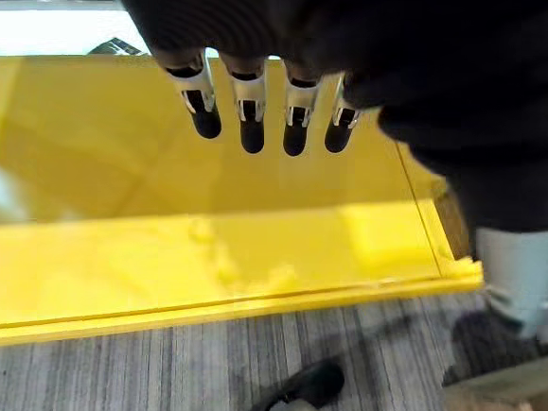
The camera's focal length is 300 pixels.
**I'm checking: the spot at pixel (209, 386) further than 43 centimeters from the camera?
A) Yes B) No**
A

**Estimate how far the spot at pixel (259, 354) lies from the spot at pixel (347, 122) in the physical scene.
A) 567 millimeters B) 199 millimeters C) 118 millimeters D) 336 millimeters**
A

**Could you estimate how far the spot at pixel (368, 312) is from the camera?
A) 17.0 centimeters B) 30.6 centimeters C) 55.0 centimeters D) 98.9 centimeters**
C

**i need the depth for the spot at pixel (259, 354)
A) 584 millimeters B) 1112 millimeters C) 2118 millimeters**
A

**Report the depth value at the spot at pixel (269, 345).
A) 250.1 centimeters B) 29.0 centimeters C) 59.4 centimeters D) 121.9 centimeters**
C

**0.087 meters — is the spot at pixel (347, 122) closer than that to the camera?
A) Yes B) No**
B

